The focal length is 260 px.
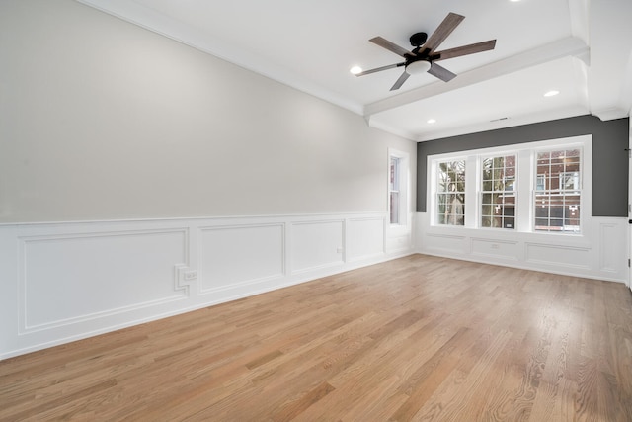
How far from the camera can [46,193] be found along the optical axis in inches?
83.6

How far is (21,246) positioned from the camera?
2.03m

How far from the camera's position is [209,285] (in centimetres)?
300

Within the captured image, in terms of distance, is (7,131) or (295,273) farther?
(295,273)

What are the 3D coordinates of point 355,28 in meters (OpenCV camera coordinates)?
(0.41, -1.92, 2.71)

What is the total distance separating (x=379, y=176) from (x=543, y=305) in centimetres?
322

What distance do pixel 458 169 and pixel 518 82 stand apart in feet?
8.67

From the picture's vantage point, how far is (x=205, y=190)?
116 inches

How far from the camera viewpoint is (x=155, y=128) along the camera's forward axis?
8.55ft

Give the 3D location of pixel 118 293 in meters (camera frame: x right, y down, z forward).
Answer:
(-1.85, 0.77, 2.43)

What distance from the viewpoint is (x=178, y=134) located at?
2748 millimetres

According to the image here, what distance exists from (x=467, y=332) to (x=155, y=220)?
10.6ft

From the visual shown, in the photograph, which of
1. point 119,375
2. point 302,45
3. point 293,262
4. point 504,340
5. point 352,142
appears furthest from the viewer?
point 352,142

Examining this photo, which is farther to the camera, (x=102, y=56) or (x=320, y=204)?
(x=320, y=204)

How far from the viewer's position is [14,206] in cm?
201

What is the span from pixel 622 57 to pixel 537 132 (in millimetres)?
2506

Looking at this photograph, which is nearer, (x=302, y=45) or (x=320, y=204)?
(x=302, y=45)

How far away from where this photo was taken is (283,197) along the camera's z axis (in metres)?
3.68

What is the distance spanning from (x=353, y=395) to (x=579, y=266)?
510 centimetres

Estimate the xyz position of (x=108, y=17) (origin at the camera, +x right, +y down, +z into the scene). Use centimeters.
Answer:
(-190, -177, 236)

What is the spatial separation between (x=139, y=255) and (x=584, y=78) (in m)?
5.66

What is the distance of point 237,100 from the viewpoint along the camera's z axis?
10.5 ft

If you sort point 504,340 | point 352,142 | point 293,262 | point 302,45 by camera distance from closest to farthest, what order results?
point 504,340
point 302,45
point 293,262
point 352,142
